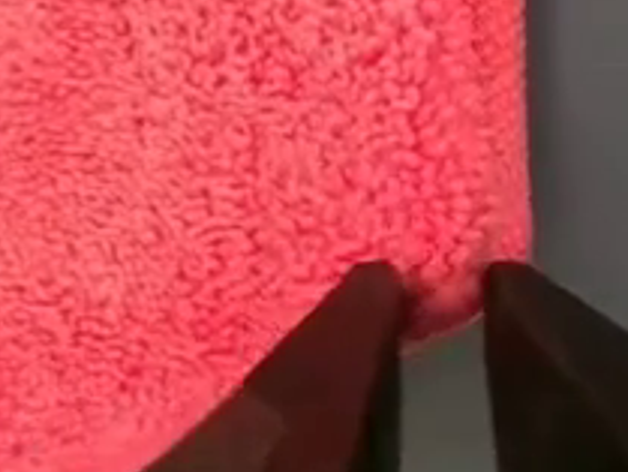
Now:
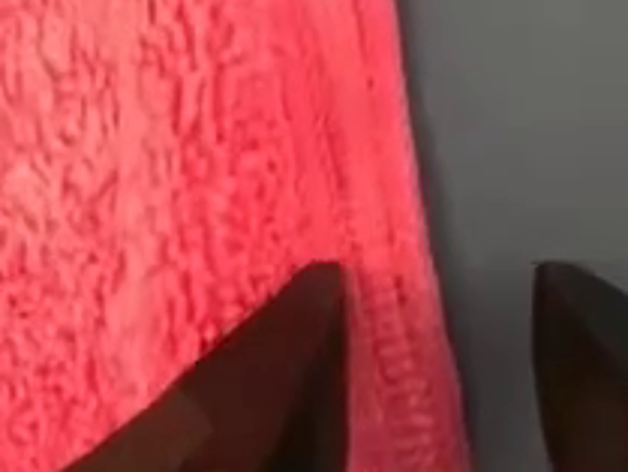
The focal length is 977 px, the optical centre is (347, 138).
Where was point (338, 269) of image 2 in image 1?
on the gripper
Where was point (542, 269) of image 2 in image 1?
on the gripper
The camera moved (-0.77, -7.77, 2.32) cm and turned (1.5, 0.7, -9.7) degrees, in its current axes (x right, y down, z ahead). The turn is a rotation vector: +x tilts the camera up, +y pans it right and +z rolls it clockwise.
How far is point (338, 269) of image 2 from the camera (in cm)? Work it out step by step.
Same point in image 1: it moves with the camera, so can't triangulate
Depth by eye ≈ 10.5 cm
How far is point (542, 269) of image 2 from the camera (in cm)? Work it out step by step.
Same point in image 1: it moves with the camera, so can't triangulate
Depth by eye ≈ 10.5 cm
